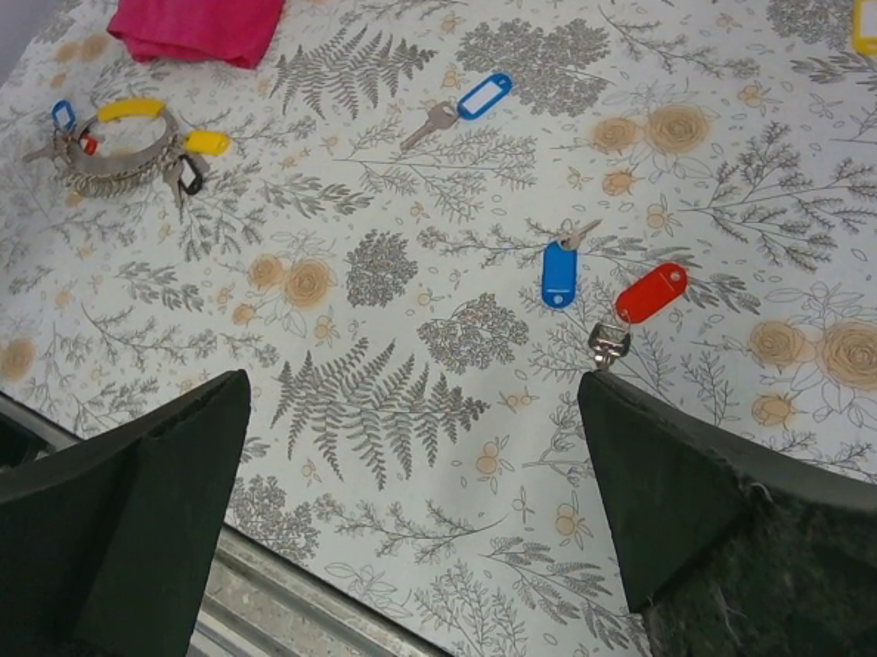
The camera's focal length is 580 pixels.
Would a person facing the camera see the red tag at pixel <665, 284> to the left of the blue-tagged key at pixel <490, 92>?
[A] no
[B] yes
=> B
With pixel x growing to the right, is the red tag at pixel <665, 284>'s x-coordinate larger or smaller than the gripper's in the camera image?
[A] smaller
[B] larger
=> B
